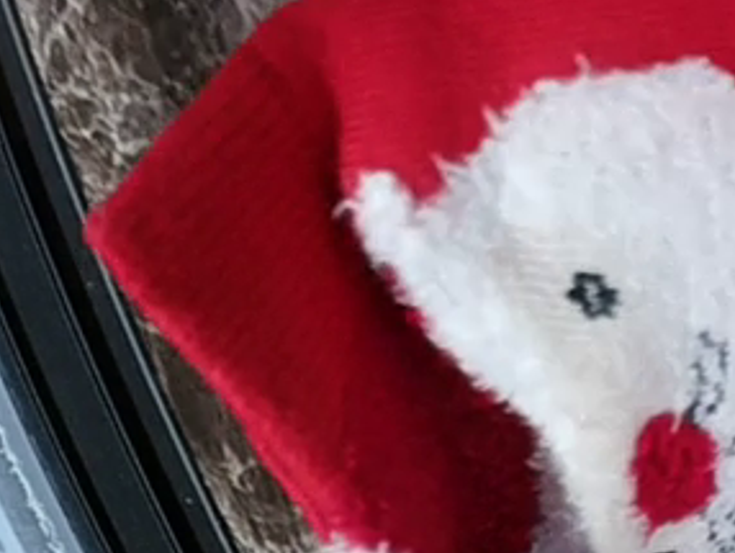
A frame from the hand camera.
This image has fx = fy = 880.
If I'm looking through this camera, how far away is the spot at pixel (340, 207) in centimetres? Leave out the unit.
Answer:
6.5
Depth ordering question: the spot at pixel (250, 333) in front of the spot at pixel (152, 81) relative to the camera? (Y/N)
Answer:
Y
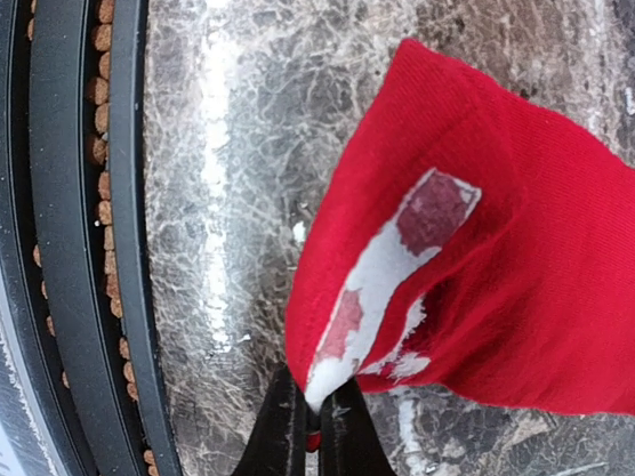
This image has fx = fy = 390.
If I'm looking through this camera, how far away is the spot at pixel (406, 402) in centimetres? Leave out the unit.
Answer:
11.1
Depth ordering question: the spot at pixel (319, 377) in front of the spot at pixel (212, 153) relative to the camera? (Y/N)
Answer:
Y
